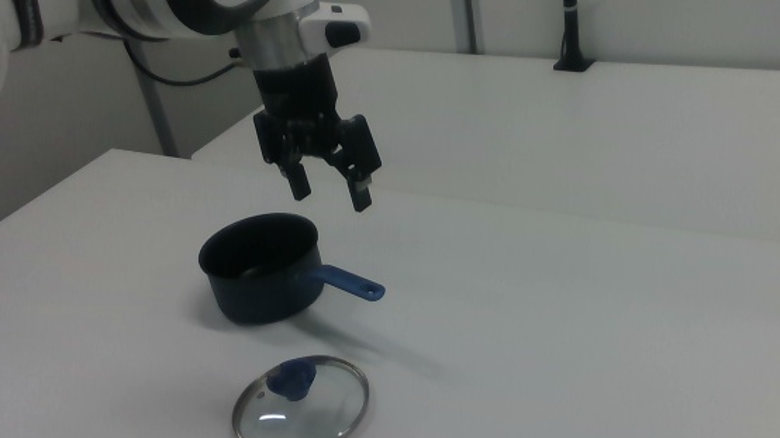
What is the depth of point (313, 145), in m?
0.87
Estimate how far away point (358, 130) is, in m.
0.85
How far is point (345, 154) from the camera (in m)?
0.88
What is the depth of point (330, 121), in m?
0.86
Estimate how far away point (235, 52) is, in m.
0.83
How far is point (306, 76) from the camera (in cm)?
82.6
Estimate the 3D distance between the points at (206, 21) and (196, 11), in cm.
1.2
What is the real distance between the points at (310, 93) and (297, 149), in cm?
8.5
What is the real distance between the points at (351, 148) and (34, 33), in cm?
29.4
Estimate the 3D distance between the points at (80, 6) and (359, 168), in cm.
28.8
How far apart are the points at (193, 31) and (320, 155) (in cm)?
19.9
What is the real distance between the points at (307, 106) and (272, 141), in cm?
10.6
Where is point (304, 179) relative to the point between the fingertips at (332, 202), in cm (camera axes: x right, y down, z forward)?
-3.4, -2.6, 2.0
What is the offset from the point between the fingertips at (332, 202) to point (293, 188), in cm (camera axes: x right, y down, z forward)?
-4.5, -1.6, 1.0
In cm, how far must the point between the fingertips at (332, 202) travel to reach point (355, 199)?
5.3
